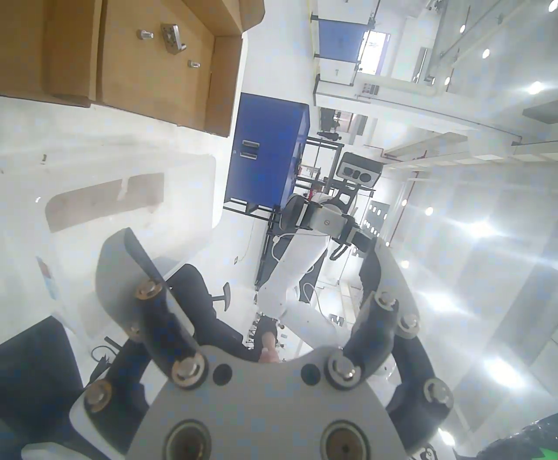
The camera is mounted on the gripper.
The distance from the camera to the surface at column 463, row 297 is 299 cm.
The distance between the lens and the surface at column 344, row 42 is 336 cm.
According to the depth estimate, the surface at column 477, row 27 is 340 cm from the camera.
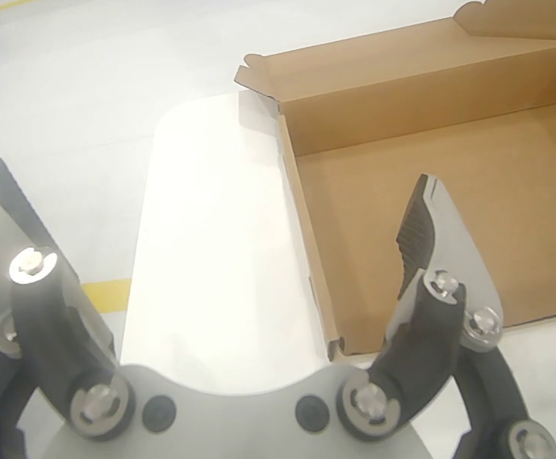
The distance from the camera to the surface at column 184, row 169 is 42 cm.
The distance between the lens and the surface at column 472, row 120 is 41 cm.
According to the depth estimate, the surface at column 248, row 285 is 34 cm from the camera.
